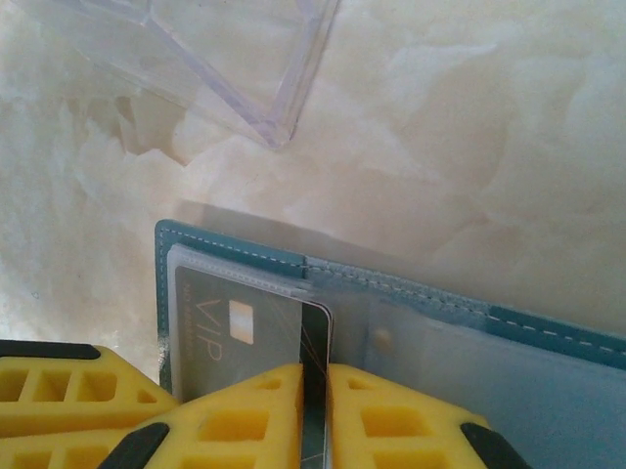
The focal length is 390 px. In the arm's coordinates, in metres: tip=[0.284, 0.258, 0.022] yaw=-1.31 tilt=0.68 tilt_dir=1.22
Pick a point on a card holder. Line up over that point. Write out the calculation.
Card holder: at (544, 378)
Going straight down, the gripper lands at: (340, 366)
Error right in the image ≈ 0.047 m
Error up in the image ≈ 0.009 m (as if seen from straight overhead; perspective puts the point's pixel below the landing spot)
Image right, in the arm's axes = (cos(yaw), sin(yaw)) = (cos(-1.31), sin(-1.31)) = (0.258, -0.966)
Image up, in the arm's axes = (-sin(yaw), cos(yaw)) = (0.966, 0.258)
Move = error right · image right + error up · image up = 0.047 · (0.258, -0.966) + 0.009 · (0.966, 0.258) = (0.021, -0.043) m
New position = tip + move = (0.284, 0.258) + (0.021, -0.043) = (0.305, 0.215) m
Length of the move = √(0.021² + (-0.043)²) = 0.048 m
Already lined up (within 0.02 m)? 0.048 ≥ 0.02, so no
